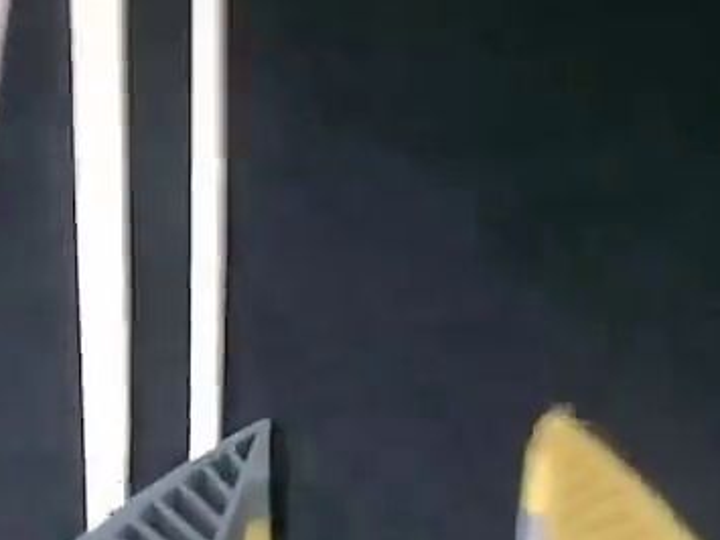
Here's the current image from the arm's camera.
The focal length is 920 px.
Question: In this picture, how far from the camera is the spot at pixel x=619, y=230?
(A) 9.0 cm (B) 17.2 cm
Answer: (B)

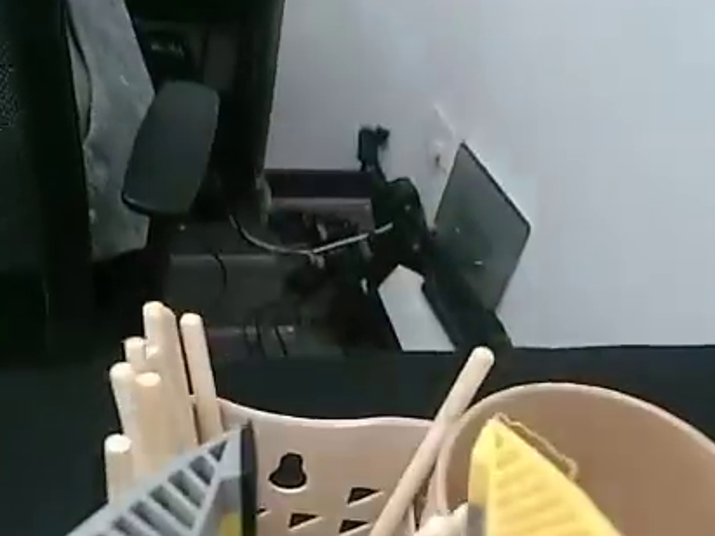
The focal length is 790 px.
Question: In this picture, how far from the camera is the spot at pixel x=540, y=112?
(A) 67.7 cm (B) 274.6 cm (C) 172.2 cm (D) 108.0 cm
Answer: (D)

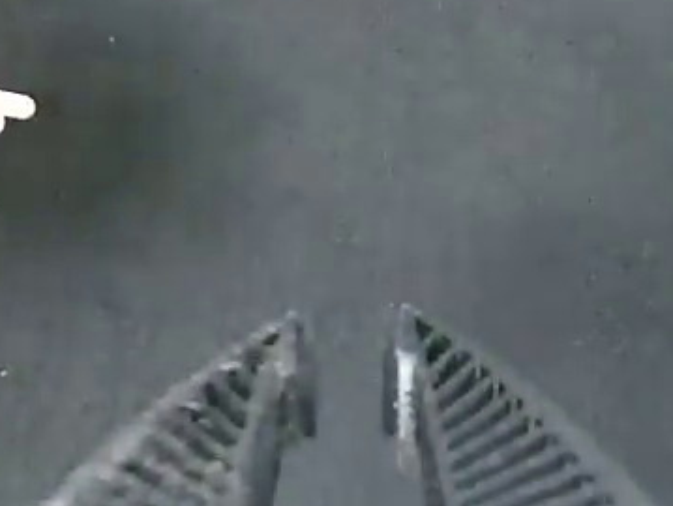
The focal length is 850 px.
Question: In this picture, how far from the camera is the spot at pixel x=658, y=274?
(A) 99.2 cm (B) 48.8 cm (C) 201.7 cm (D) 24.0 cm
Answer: (D)

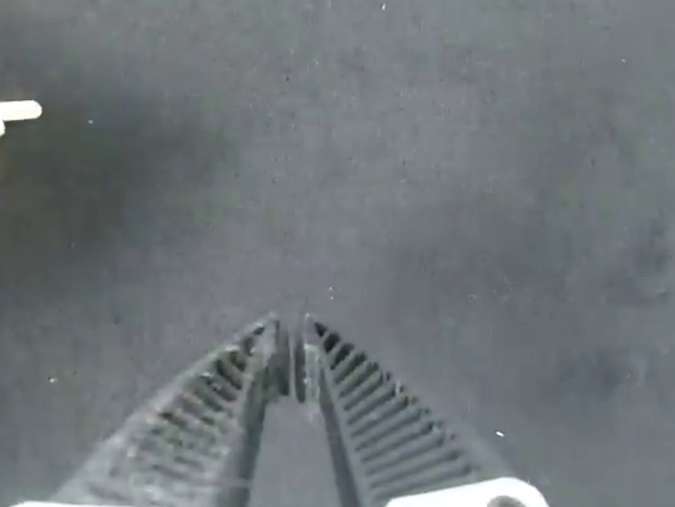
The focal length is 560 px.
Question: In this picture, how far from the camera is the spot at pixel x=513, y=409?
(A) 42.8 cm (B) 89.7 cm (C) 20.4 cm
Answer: (C)

